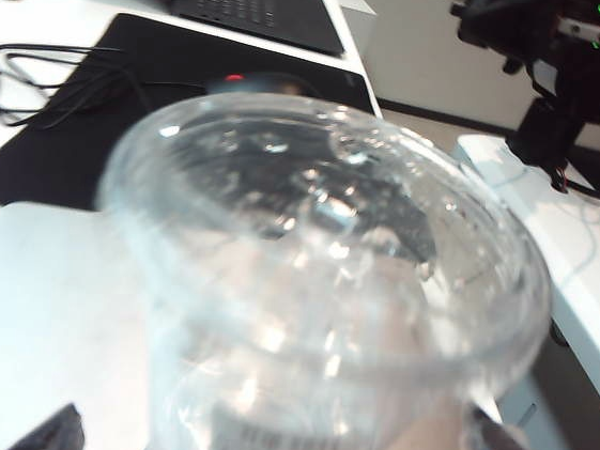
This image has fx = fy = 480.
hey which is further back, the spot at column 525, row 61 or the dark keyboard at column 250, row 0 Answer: Probably the dark keyboard at column 250, row 0.
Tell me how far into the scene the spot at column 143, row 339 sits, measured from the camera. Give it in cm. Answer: It's roughly 21.0 cm from the lens.
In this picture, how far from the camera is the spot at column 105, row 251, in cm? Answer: 24.3 cm, roughly.
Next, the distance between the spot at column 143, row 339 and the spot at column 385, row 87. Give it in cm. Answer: About 230.5 cm, straight-line.
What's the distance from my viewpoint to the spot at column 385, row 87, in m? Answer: Maybe 2.346 m.
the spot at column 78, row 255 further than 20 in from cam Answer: No
